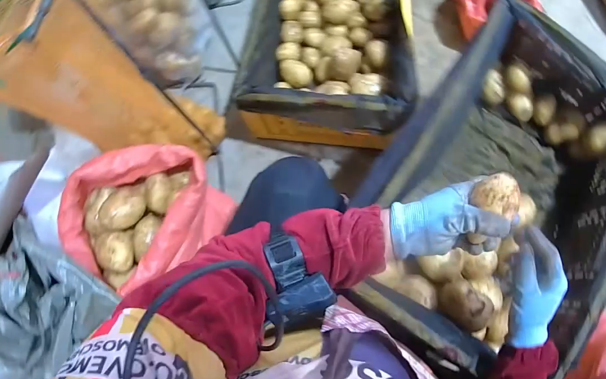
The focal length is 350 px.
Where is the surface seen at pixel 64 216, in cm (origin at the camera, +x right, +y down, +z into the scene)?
(-43.9, 6.1, 53.4)

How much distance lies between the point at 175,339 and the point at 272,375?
9.0 cm

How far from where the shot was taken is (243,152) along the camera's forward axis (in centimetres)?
95.1

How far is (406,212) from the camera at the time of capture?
351mm

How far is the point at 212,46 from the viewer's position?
1.004m

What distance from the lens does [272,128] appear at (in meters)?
0.871

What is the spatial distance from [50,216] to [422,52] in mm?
1135

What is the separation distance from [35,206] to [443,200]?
841mm

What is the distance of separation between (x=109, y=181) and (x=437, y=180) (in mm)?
617

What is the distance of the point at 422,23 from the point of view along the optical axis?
100.1 centimetres

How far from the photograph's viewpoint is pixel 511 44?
22.48 inches

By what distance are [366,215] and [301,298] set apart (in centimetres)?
10.6

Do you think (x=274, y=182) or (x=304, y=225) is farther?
(x=274, y=182)

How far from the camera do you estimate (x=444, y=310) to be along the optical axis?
473 mm

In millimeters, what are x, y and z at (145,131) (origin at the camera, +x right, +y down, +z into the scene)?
(-447, -160, 906)

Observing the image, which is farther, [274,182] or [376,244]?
[274,182]

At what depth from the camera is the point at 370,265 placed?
354 mm

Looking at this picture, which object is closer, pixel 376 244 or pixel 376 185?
pixel 376 244

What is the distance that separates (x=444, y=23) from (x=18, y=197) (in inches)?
50.92

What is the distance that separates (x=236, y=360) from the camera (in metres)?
0.246

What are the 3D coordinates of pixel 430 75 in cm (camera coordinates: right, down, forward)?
(38.6, -33.1, 94.7)
